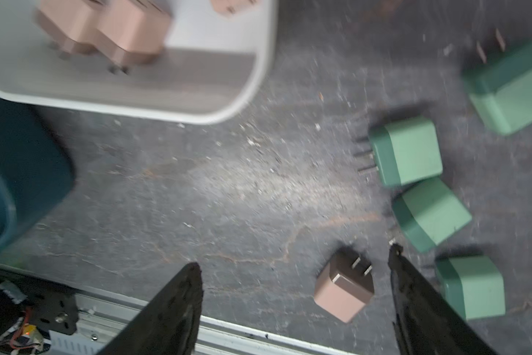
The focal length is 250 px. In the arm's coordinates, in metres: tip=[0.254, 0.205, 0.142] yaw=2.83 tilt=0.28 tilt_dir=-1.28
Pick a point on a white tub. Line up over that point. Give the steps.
White tub: pixel (33, 76)
Going straight down, the gripper lands at: (320, 166)
Gap right in the image ≈ -0.238 m
Gap up in the image ≈ 0.075 m
Image right, in the arm's axes = (cos(yaw), sin(yaw)) = (cos(2.83), sin(2.83)) = (-0.952, 0.307)
Image up, in the arm's axes = (-sin(yaw), cos(yaw)) = (-0.307, -0.952)
Move = gap right × image right + gap up × image up = -0.238 × (-0.952, 0.307) + 0.075 × (-0.307, -0.952) = (0.204, -0.144) m
New position = tip + move = (0.254, 0.205) + (0.204, -0.144) = (0.458, 0.061) m
Length of the move = √(0.204² + (-0.144)²) = 0.250 m
Lined up before the move (within 0.02 m)? 0.250 ≥ 0.02, so no
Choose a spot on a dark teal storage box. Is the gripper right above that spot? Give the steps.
Dark teal storage box: pixel (9, 169)
Going straight down, the gripper lands at: (320, 166)
Gap right in the image ≈ -0.278 m
Gap up in the image ≈ -0.002 m
Image right, in the arm's axes = (cos(yaw), sin(yaw)) = (cos(2.83), sin(2.83)) = (-0.952, 0.307)
Image up, in the arm's axes = (-sin(yaw), cos(yaw)) = (-0.307, -0.952)
Move = gap right × image right + gap up × image up = -0.278 × (-0.952, 0.307) + (-0.002) × (-0.307, -0.952) = (0.265, -0.083) m
New position = tip + move = (0.254, 0.205) + (0.265, -0.083) = (0.519, 0.122) m
Length of the move = √(0.265² + (-0.083)²) = 0.278 m
Lined up (within 0.02 m)? 0.278 ≥ 0.02, so no
